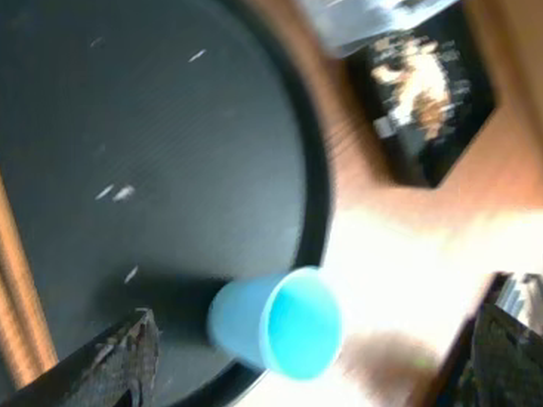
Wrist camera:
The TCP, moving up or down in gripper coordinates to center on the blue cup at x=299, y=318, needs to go 20.3 centimetres down.
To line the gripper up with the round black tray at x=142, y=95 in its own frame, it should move 13.2 centimetres left and 4.1 centimetres down.
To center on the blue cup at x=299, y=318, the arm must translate left.
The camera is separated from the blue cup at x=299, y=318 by 37.5 centimetres.
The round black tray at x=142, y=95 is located 30.7 centimetres from the end effector's fingertips.
